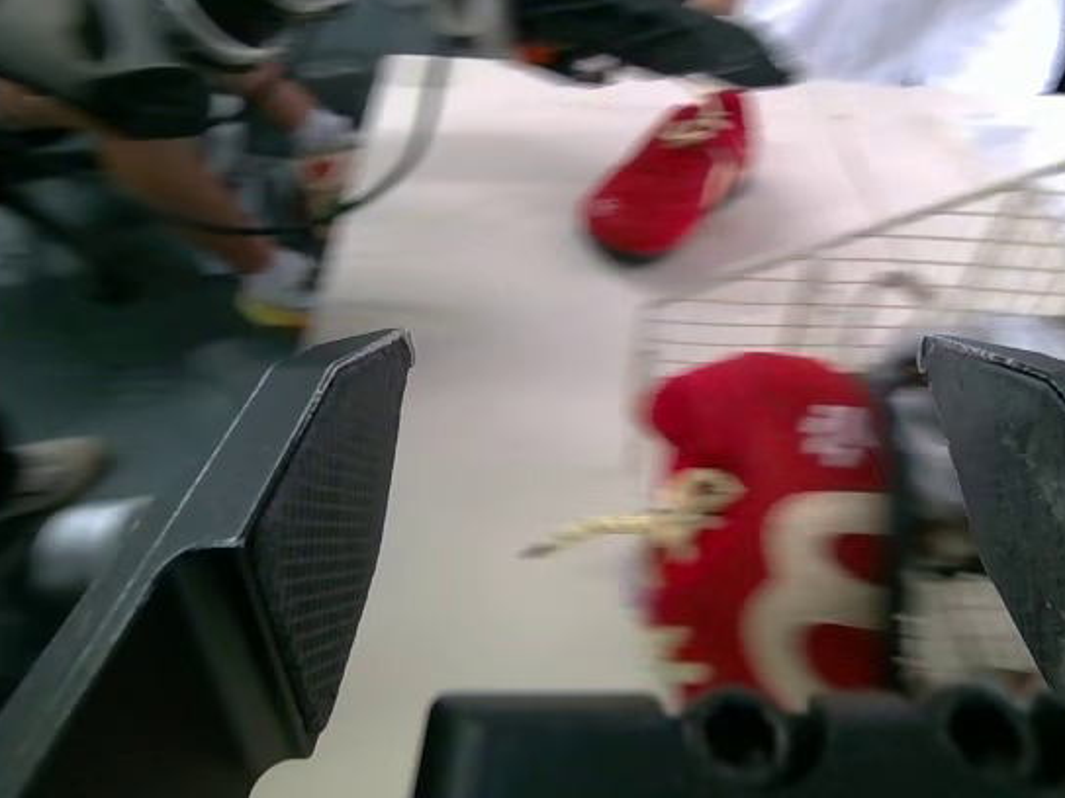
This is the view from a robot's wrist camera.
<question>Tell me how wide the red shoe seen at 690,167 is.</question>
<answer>6.0 centimetres</answer>
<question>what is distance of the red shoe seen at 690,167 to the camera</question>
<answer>49.9 centimetres</answer>
